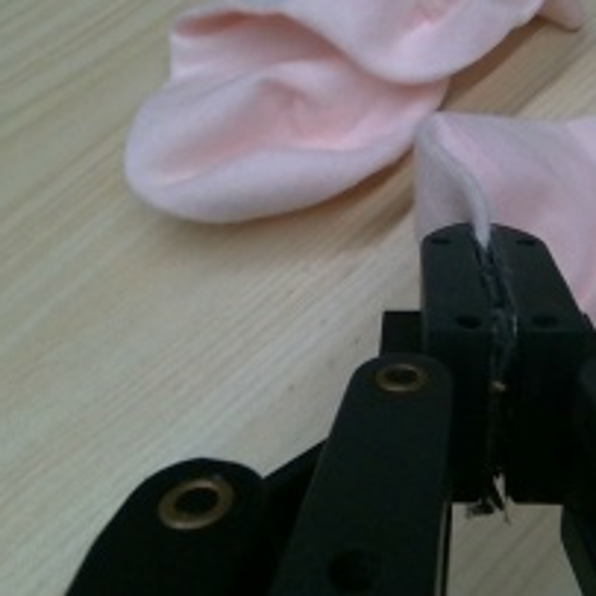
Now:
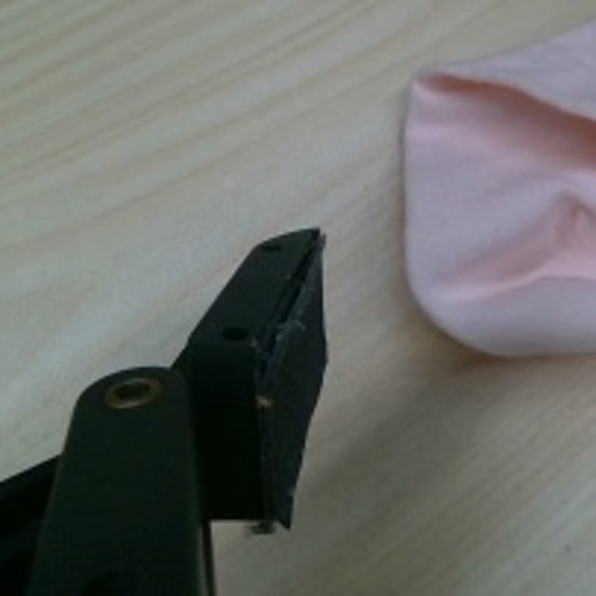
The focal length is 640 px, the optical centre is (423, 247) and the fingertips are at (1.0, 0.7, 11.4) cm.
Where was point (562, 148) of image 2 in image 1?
[292, 53]
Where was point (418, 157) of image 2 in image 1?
[167, 87]
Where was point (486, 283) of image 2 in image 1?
[193, 165]
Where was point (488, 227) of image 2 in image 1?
[197, 120]
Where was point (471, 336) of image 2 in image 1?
[174, 206]
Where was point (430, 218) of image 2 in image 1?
[145, 121]
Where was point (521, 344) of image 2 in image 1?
[230, 210]
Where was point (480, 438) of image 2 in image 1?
[218, 306]
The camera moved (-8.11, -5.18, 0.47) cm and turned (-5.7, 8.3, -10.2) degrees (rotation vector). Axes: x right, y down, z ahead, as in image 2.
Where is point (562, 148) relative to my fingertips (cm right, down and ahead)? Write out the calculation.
Same point in image 1: (292, 53)
Lens distortion: small
With the camera's turn undone = (292, 53) rotated by (5.7, -8.3, 10.2) degrees = (231, -58)
Parallax in x = 231 - 562 = -331 px
Pixels from centre = 231 - 423 = -192 px
Depth = (focal length * move right - pixels from centre * move ahead) / parallax = (640 * (-8.11) - (-192) * 0.47) / (-331) = (-5190.4 - (-90.24)) / (-331) = -5100.16 / (-331) = 15.4 cm
Right of the camera = (x - centre x) * depth / focal length = (562 - 423) * 15.4 / 640 = 3.3 cm
Down from the camera = (y - centre y) * depth / focal length = (148 - 247) * 15.4 / 640 = -2.4 cm
From the fingertips = (right, down, depth) - fingertips = (3.3, -2.4, 15.4) - (1.0, 0.7, 11.4) = (2.3, -3.1, 4.0) cm
Is that point where the fingertips would close? no
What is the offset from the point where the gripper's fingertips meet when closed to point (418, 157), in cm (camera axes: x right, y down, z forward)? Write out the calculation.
Same point in image 1: (167, 87)
Lens distortion: small
With the camera's turn undone = (167, 87) rotated by (5.7, -8.3, 10.2) degrees = (84, -54)
Parallax in x = 84 - 418 = -334 px
Pixels from centre = 84 - 423 = -339 px
Depth = (focal length * move right - pixels from centre * move ahead) / parallax = (640 * (-8.11) - (-339) * 0.47) / (-334) = (-5190.4 - (-159.33)) / (-334) = -5031.07 / (-334) = 15.1 cm
Right of the camera = (x - centre x) * depth / focal length = (418 - 423) * 15.1 / 640 = -0.1 cm
Down from the camera = (y - centre y) * depth / focal length = (157 - 247) * 15.1 / 640 = -2.1 cm
From the fingertips = (right, down, depth) - fingertips = (-0.1, -2.1, 15.1) - (1.0, 0.7, 11.4) = (-1.1, -2.8, 3.7) cm
Is that point where the fingertips would close? no
